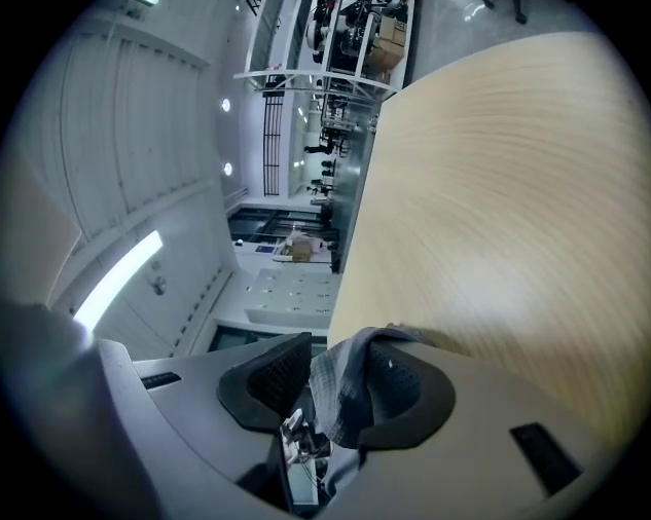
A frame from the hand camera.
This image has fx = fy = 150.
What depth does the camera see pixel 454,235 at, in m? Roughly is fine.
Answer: 0.1
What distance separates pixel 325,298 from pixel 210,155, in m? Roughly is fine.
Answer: 2.9
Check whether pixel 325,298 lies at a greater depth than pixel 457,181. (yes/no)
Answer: yes
